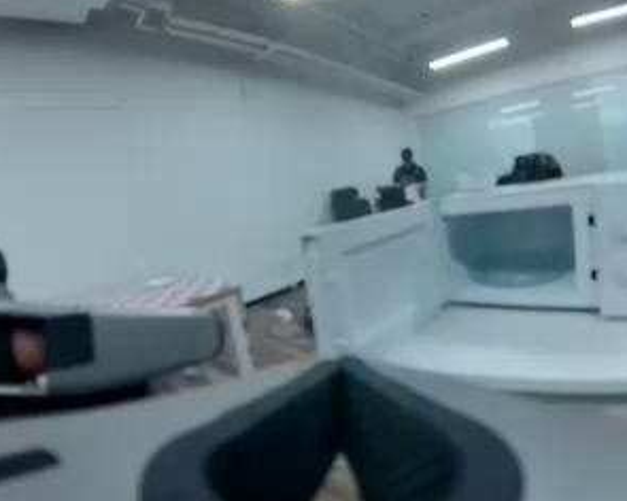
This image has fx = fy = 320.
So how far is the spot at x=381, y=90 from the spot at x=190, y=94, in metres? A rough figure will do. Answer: I'd say 3.57 metres.
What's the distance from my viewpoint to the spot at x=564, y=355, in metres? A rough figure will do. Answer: The depth is 0.43 metres.
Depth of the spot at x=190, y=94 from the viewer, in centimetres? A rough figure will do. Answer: Maybe 307 centimetres.
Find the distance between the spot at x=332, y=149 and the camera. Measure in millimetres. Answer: I'd say 4476 millimetres.
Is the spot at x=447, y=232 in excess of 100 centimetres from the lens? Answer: No
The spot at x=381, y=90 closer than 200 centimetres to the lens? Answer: No
